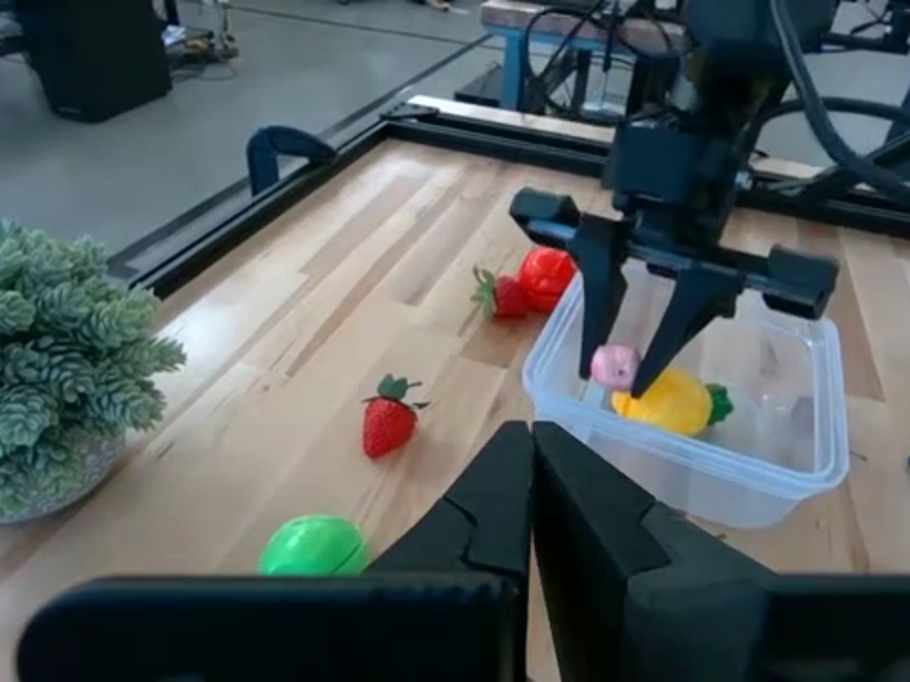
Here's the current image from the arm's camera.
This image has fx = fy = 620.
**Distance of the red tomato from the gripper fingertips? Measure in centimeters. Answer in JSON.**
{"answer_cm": 38}

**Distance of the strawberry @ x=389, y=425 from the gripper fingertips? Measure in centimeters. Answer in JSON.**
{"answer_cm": 27}

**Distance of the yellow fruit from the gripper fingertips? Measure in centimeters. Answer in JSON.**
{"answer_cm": 27}

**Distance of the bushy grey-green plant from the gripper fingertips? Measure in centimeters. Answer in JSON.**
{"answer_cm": 25}

